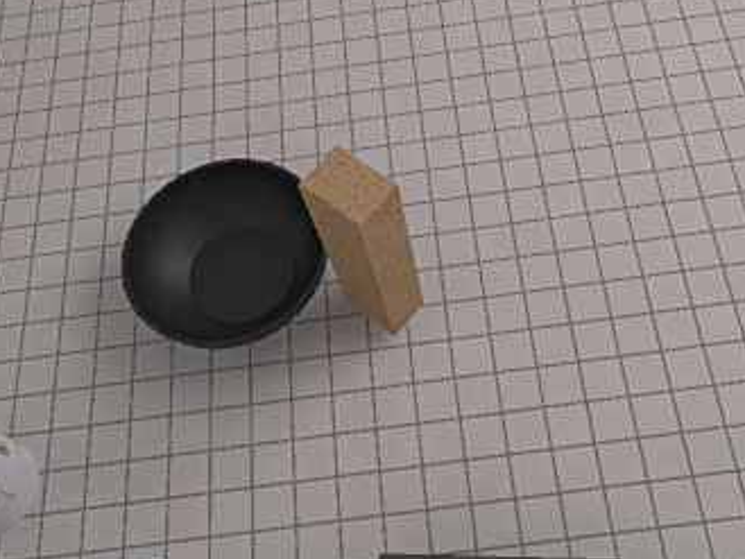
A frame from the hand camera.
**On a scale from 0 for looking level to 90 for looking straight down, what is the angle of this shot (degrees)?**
63

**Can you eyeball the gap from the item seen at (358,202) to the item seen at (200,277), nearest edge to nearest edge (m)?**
0.008

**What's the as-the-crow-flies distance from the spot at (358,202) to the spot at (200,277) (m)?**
0.170

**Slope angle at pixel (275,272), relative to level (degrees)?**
0

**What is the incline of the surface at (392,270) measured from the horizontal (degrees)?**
90

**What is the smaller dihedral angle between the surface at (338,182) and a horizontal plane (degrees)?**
0

